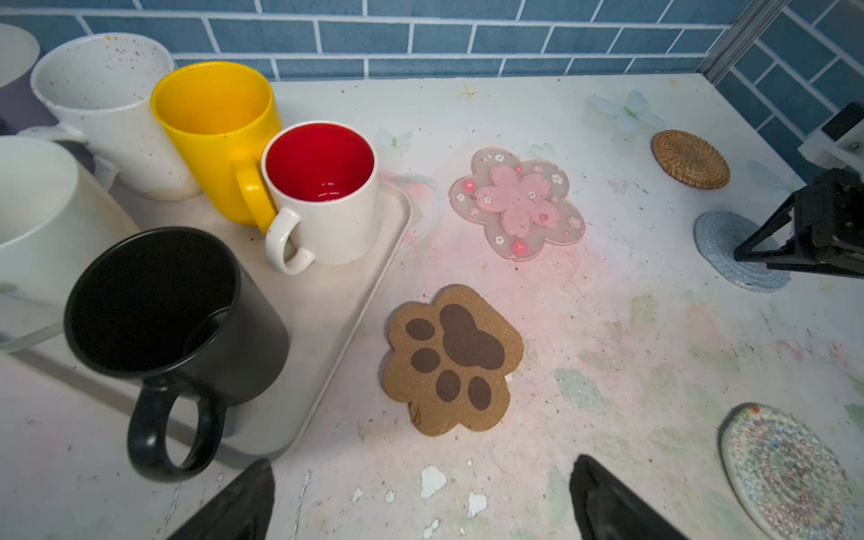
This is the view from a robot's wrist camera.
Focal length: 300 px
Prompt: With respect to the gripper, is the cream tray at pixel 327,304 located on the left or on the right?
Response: left

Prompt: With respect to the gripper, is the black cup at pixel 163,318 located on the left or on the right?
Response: left

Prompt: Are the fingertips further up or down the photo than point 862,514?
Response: Up

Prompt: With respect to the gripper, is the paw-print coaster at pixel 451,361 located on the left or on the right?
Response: right

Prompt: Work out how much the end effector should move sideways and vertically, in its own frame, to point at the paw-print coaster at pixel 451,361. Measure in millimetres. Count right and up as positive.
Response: (24, -82)

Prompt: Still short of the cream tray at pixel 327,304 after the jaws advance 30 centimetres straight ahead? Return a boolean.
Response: False

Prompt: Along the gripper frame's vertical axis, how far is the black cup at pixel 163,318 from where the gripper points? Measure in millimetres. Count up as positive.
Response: -23

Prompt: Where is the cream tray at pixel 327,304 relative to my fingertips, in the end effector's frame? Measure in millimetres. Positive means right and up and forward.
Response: (-84, -45, 169)

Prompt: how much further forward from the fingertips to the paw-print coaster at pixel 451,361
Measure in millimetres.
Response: 142

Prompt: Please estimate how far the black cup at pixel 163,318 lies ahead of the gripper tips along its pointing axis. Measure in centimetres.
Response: 11.5

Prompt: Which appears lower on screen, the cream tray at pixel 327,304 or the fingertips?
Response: The fingertips

